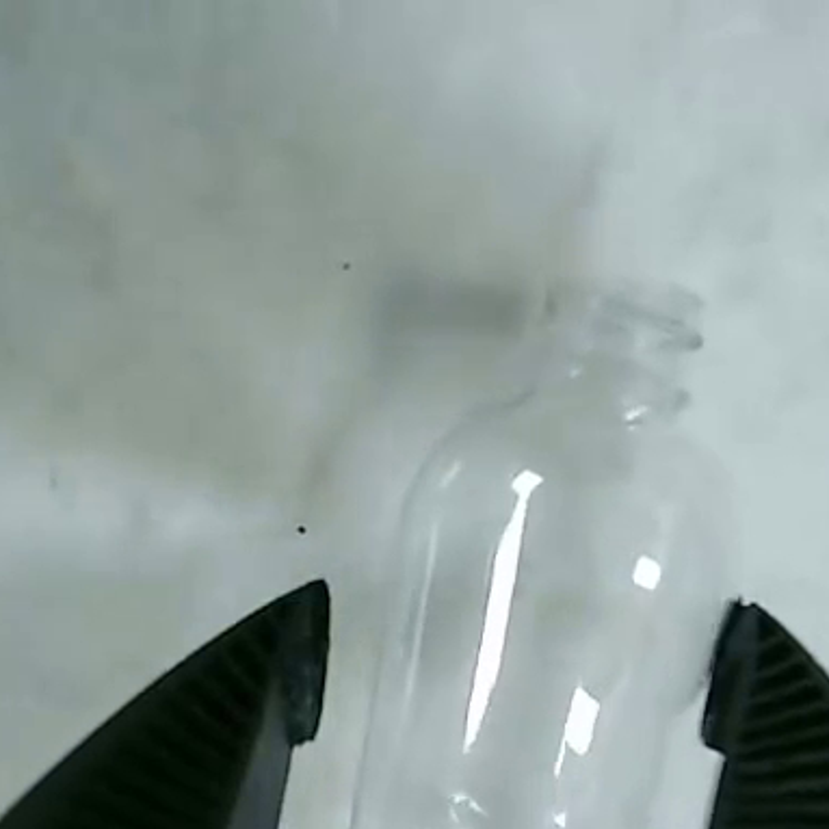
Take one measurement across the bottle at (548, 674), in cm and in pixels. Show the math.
Real size ~ 5.2 cm
Opposite edges: (383, 646), (690, 698)
Size in pixels = sqrt((690 - 383)**2 + (698 - 646)**2) = 311 px
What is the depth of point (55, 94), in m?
0.12
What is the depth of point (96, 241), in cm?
12.3
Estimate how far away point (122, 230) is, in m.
0.12
